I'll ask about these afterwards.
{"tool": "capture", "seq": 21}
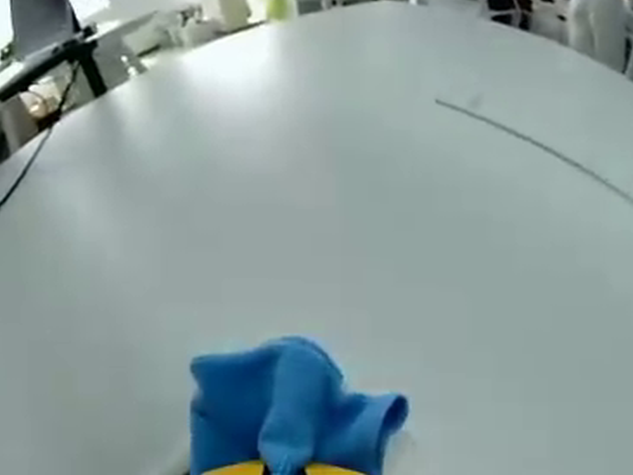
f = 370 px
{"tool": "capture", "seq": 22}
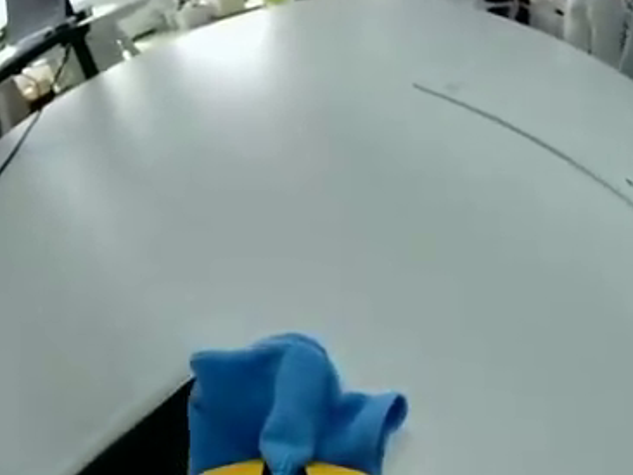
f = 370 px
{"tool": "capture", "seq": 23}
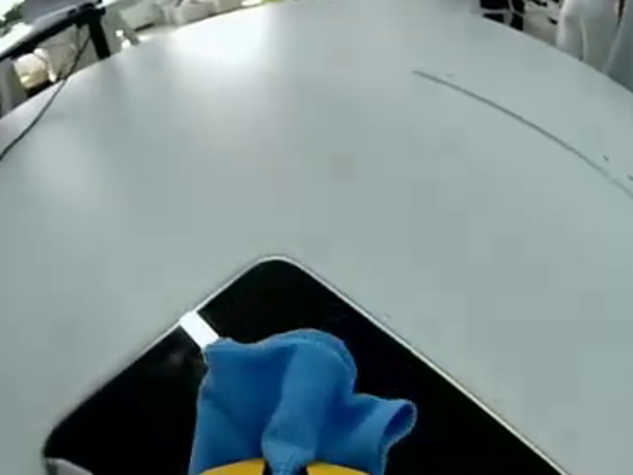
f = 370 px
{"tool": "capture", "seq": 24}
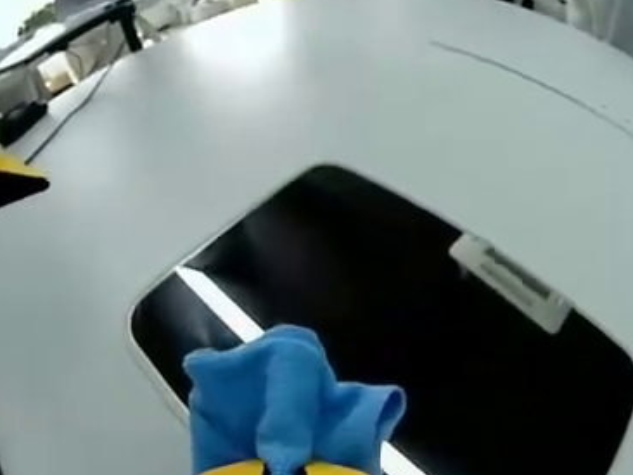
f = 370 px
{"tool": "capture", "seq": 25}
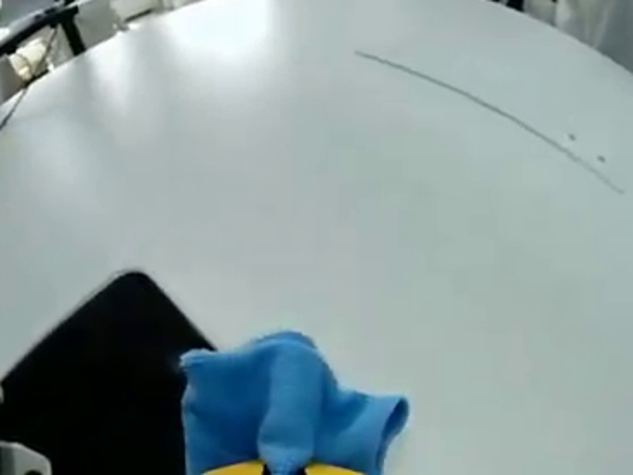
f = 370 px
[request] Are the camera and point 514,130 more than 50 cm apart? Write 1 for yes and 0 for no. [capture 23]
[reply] 0
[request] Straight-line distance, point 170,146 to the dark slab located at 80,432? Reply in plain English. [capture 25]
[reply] Straight-line distance, point 170,146 to the dark slab located at 80,432: 20.8 cm.
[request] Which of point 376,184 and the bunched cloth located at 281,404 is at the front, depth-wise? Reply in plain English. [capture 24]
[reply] When point 376,184 and the bunched cloth located at 281,404 are compared by distance to the camera, the closer is the bunched cloth located at 281,404.
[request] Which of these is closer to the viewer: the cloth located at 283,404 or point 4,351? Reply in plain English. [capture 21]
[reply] Of the cloth located at 283,404 and point 4,351, the lower depth value goes to the cloth located at 283,404.
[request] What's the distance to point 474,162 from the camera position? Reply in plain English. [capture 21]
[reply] Point 474,162 is at a depth of 25.7 cm.
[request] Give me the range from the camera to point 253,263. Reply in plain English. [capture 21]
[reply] The z-distance from the camera to point 253,263 is 19.8 cm.
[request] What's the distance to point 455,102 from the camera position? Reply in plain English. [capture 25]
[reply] Measured from the camera, point 455,102 is 29.7 cm away.
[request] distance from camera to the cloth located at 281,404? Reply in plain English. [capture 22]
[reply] The cloth located at 281,404 lies at roughly 10.9 cm from the camera.
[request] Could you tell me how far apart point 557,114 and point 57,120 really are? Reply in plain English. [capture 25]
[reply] The straight-line distance between point 557,114 and point 57,120 is 53.3 cm.
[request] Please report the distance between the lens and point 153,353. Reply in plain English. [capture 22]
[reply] The image puts point 153,353 at a depth of 15.6 cm.
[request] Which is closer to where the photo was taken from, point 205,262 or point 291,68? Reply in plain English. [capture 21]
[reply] Weighing point 205,262 against point 291,68 for camera distance, the nearer is point 205,262.
